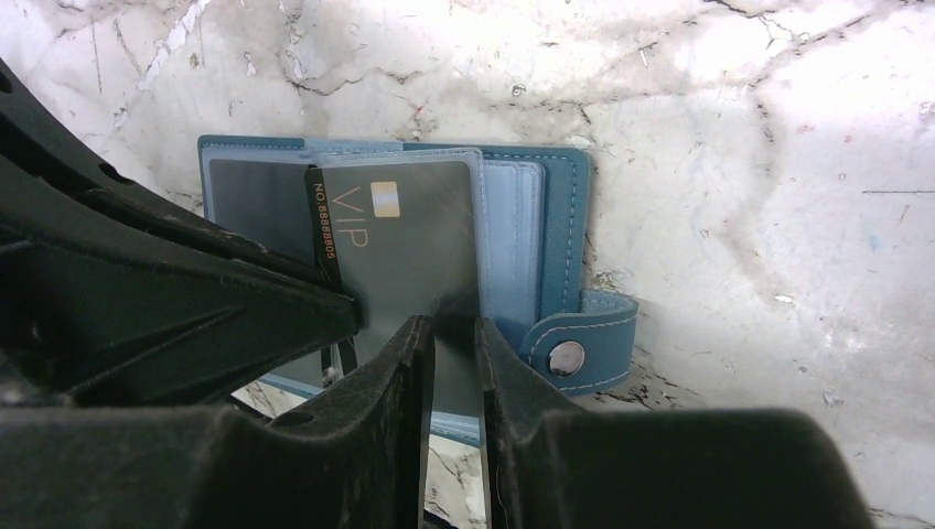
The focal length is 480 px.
Prompt: Keeping the gripper fixed, does the VIP card at column 408, row 243 need to slide rightward to come in line with it?
Response: yes

Prompt: quick one: in the image, would the VIP card at column 408, row 243 go down or up to get to the pocket at column 441, row 157?
Response: up

